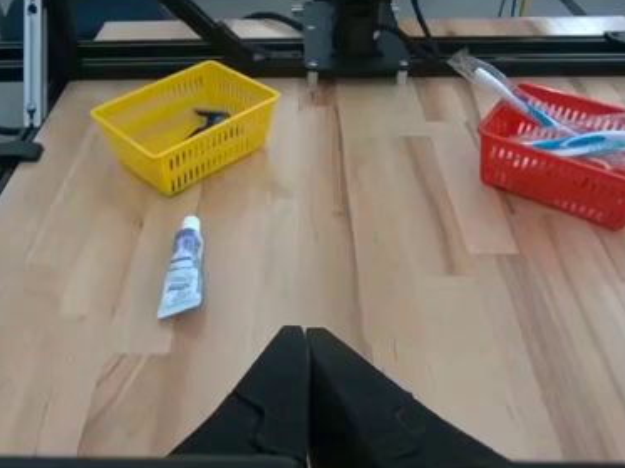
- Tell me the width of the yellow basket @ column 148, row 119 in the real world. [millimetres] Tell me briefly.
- I'd put it at 158 mm.
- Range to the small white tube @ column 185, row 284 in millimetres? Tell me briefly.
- I'd estimate 407 mm.
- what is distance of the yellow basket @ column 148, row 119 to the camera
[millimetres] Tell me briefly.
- I'd estimate 558 mm.
